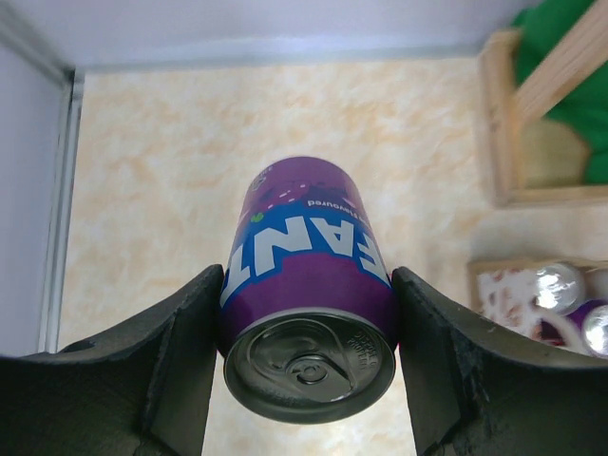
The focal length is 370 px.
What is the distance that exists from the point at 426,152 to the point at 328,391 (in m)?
0.462

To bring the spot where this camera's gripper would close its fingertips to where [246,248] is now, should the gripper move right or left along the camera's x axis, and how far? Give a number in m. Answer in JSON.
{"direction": "left", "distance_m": 0.022}

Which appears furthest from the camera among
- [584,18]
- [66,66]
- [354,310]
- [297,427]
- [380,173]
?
[66,66]

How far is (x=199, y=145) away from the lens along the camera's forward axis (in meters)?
0.544

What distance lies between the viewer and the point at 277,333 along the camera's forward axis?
0.343 feet

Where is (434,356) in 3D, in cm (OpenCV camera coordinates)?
(3.2, 3.3, 9.4)

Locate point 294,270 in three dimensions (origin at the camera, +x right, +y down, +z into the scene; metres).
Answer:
(-0.004, 0.012, 0.109)

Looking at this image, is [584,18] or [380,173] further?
[380,173]

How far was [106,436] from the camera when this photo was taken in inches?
2.54

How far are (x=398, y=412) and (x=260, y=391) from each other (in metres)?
0.409

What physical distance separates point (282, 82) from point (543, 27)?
13.24 inches

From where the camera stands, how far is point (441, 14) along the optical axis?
51.3 cm

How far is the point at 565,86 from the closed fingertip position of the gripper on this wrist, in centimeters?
38.8

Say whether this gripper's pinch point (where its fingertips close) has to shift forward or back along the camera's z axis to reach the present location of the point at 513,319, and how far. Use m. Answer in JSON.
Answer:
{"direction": "forward", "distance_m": 0.219}

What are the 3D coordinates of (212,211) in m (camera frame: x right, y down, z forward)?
(-0.137, -0.024, 0.525)

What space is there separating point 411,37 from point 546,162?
0.264 metres

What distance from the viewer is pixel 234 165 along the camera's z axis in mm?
535

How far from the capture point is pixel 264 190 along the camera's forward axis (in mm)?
157

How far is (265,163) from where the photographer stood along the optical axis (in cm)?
53.3

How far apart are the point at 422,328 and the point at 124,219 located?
52.1 cm

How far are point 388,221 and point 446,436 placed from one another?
0.432 meters

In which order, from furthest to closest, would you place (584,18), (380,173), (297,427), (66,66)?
(66,66) → (380,173) → (297,427) → (584,18)

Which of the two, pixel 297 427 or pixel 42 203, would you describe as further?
pixel 42 203

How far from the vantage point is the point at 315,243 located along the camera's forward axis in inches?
4.61

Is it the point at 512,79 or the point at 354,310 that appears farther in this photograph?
the point at 512,79

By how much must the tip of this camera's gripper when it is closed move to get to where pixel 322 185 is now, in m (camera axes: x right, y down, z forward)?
(0.005, -0.036, 0.001)

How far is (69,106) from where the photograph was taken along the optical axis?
586 mm
